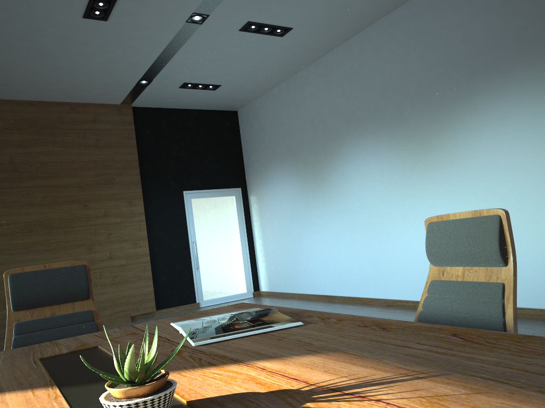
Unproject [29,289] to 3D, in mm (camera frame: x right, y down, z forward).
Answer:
(-1189, 313, 2303)

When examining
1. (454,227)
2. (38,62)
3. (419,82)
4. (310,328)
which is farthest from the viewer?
(38,62)

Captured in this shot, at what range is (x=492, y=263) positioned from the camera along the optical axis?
5.47ft

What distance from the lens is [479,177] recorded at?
5.04 meters

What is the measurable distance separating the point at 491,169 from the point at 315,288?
11.9 feet

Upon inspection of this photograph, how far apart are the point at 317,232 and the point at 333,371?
652 centimetres

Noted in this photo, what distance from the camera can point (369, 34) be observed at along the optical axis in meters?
6.20

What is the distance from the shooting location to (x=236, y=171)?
9271 millimetres

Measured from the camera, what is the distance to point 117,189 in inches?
313

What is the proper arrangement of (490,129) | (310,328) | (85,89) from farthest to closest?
1. (85,89)
2. (490,129)
3. (310,328)

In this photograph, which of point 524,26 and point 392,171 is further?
point 392,171

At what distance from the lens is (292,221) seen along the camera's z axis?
8125 mm

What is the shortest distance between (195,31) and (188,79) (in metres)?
1.67

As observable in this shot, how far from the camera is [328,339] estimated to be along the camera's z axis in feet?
4.53

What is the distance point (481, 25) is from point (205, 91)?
14.8 feet

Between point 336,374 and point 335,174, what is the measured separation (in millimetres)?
6157

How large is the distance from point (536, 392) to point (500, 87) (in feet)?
15.3

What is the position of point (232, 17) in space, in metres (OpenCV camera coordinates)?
(-0.46, -2.42, 5.49)

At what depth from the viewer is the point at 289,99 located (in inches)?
310

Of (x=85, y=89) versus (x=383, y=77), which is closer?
(x=383, y=77)

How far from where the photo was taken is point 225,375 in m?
1.14

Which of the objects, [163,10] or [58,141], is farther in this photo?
[58,141]

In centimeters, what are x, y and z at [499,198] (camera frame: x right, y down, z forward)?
(235, -28, 487)
